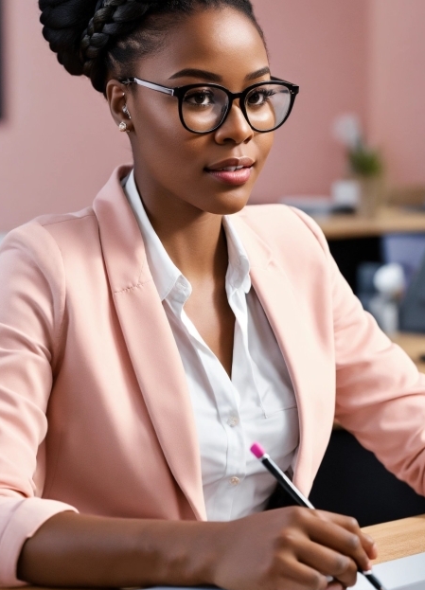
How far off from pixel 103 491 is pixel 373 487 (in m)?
0.86

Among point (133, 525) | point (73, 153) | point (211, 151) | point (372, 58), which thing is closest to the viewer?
point (133, 525)

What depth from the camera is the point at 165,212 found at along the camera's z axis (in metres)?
1.34

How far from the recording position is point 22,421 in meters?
1.11

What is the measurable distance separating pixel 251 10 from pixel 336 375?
0.48 meters

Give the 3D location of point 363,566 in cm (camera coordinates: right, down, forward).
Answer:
(13, 23, 92)

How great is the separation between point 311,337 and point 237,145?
0.98 ft

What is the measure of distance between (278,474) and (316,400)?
0.35 m

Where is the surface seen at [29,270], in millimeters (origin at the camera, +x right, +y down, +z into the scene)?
(-203, -27, 1201)

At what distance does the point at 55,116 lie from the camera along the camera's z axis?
192 inches

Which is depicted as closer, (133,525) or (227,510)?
(133,525)

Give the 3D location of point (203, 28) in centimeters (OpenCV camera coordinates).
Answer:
(-1, -30, 123)

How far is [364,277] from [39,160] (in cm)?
160

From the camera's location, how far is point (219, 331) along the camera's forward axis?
1.33 m

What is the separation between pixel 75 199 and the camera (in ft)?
16.4

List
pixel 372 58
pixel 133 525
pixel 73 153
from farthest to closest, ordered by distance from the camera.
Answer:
pixel 372 58
pixel 73 153
pixel 133 525

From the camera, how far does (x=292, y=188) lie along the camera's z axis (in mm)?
5651

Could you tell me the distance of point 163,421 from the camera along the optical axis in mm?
1163

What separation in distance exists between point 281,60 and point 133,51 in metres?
4.39

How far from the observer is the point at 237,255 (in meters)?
1.38

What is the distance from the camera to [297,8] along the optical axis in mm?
5537

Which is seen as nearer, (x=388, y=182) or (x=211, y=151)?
(x=211, y=151)
